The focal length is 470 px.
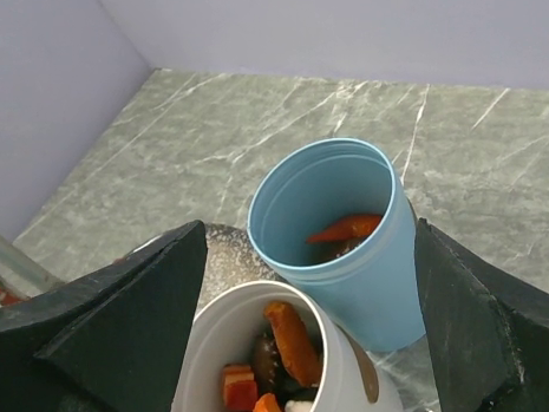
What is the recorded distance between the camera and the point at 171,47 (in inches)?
31.36

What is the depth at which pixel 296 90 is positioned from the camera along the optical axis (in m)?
0.640

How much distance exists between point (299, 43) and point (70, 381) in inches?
23.20

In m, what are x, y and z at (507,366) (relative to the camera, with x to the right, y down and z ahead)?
(0.036, 0.025, 0.070)

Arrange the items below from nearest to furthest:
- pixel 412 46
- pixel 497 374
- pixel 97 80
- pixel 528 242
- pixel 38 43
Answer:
pixel 497 374
pixel 528 242
pixel 412 46
pixel 38 43
pixel 97 80

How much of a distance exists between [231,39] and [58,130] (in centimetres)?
33.6

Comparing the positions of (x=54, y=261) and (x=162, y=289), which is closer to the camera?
(x=162, y=289)

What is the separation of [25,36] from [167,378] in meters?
0.769

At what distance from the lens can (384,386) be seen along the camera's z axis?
0.331 m

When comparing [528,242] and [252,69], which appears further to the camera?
[252,69]

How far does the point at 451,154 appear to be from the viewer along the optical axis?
1.519ft

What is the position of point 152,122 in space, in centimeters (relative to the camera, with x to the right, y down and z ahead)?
(-19.5, -13.6, 76.5)

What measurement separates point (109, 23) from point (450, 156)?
65.1 centimetres

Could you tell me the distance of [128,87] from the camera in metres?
0.873

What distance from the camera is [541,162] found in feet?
1.346

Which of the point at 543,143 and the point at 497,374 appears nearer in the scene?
the point at 497,374

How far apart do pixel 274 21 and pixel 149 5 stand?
24.3 cm

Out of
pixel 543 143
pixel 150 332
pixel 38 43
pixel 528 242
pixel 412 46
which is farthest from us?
pixel 38 43

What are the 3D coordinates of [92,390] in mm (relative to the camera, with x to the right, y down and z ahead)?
(-30, 31, 84)

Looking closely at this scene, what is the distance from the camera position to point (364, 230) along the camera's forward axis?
14.90 inches

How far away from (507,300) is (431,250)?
0.133 feet

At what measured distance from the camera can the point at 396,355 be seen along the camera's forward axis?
383 mm

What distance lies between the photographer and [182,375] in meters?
0.303
